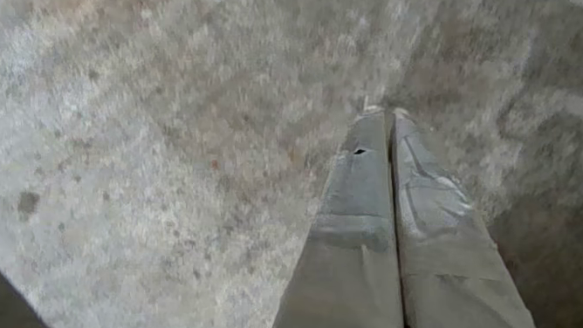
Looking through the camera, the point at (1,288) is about 56.4 centimeters away.
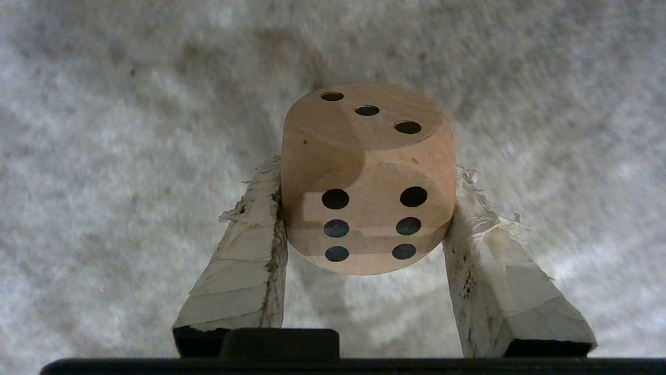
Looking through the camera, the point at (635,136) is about 14.5 centimeters away.
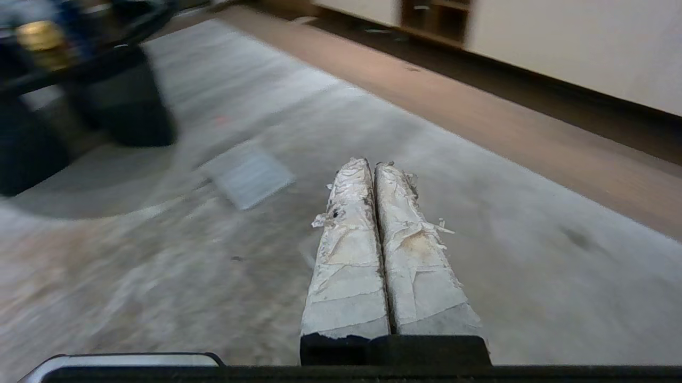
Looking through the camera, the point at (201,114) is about 136.3 centimeters away.
